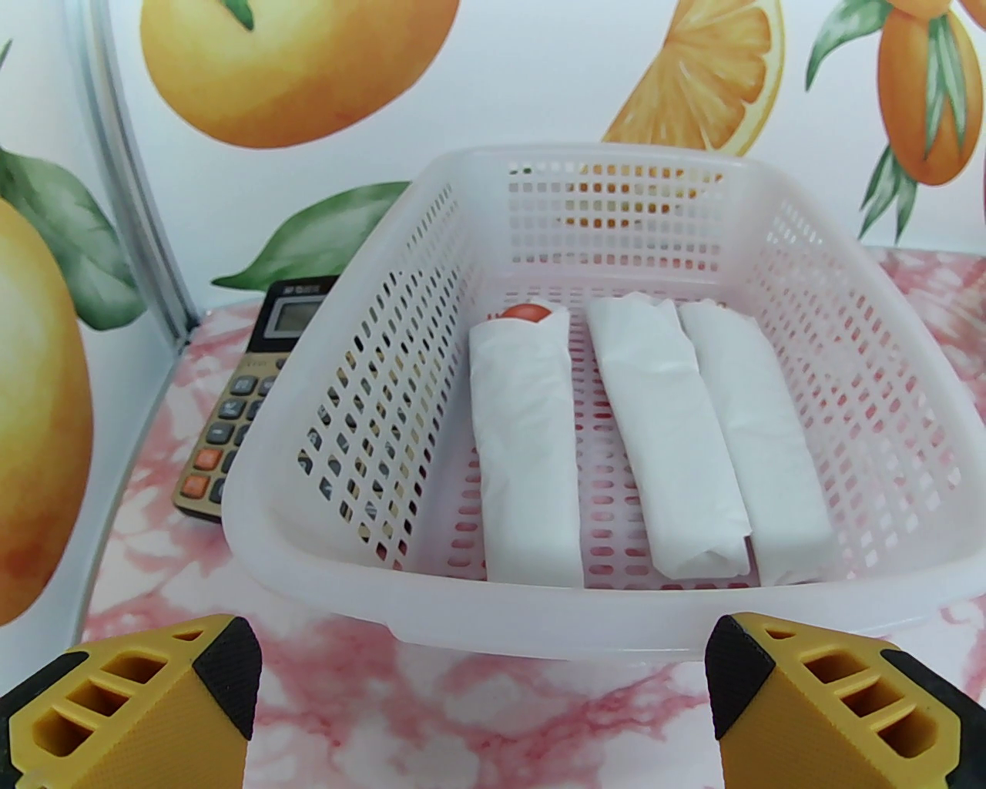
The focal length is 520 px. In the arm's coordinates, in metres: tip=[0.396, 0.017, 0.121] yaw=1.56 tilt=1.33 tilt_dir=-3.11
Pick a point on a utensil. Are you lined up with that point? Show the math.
Utensil: pixel (528, 312)
Where the gripper would land if lowered vertically: (496, 739)
Offset right in the picture: about 0.034 m
Offset up in the picture: about 0.221 m
Picture right, in the arm's axes = (cos(yaw), sin(yaw)) = (cos(1.56), sin(1.56)) = (0.011, 1.000)
Picture up, in the arm's axes = (-sin(yaw), cos(yaw)) = (-1.000, 0.011)
Move = offset right * picture right + offset up * picture up = 0.034 * (0.011, 1.000) + 0.221 * (-1.000, 0.011) = (-0.221, 0.036) m
Target = tip + move = (0.396, 0.017) + (-0.221, 0.036) = (0.175, 0.053) m
Distance to move = sqrt((-0.221)^2 + 0.036^2) = 0.224 m
Lined up (within 0.02 m)? 0.224 >= 0.02, so no
